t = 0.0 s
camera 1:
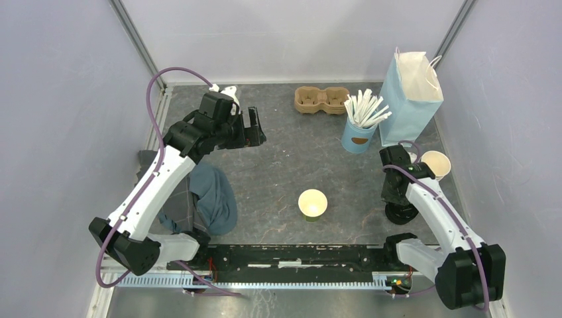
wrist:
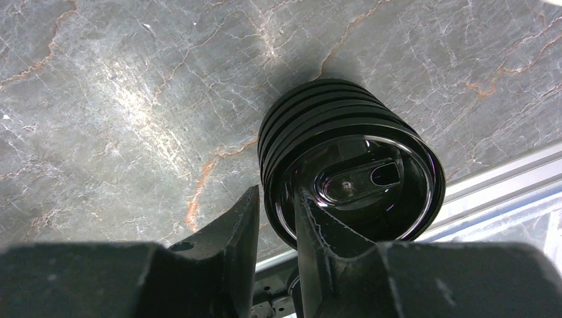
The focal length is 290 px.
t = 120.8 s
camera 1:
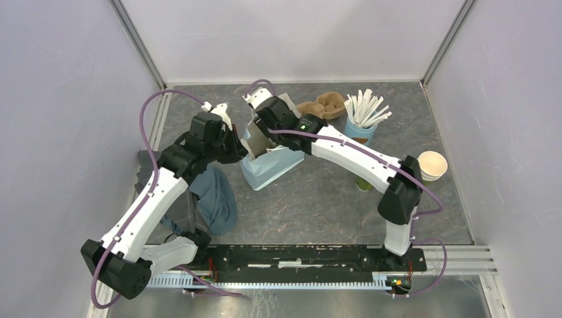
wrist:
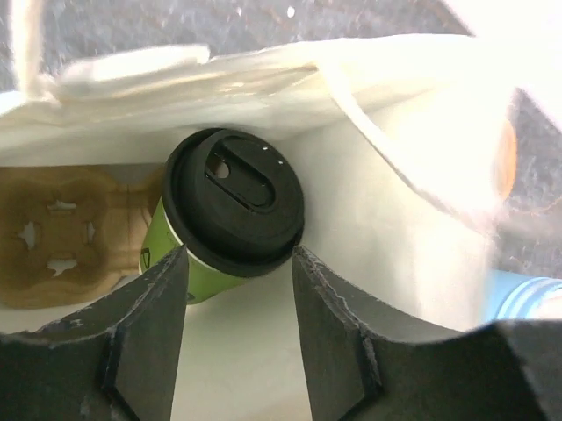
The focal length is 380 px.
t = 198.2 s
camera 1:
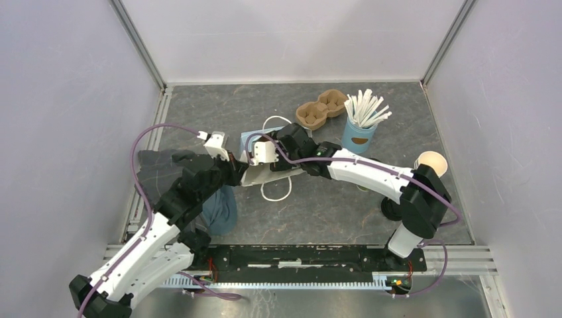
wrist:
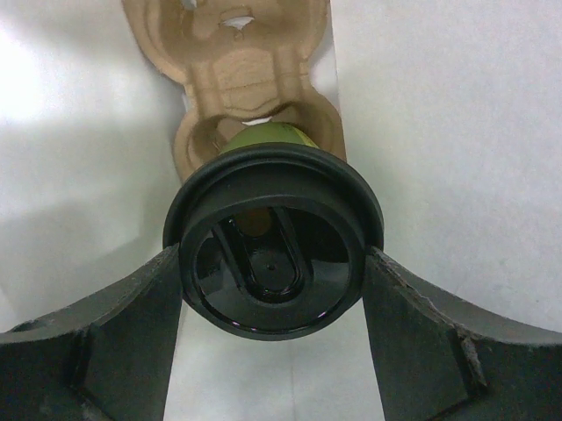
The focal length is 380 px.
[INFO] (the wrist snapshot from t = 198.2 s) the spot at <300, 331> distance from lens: 15.3 cm
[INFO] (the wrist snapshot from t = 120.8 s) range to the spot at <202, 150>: 18.2 cm
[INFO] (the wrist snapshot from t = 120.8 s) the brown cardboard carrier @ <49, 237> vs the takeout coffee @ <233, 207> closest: the takeout coffee
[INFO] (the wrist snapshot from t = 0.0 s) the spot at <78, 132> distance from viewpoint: 18.5 cm
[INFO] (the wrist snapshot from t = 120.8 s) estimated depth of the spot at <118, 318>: 7.6 cm
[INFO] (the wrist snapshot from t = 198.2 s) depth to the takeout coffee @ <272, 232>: 14.2 cm
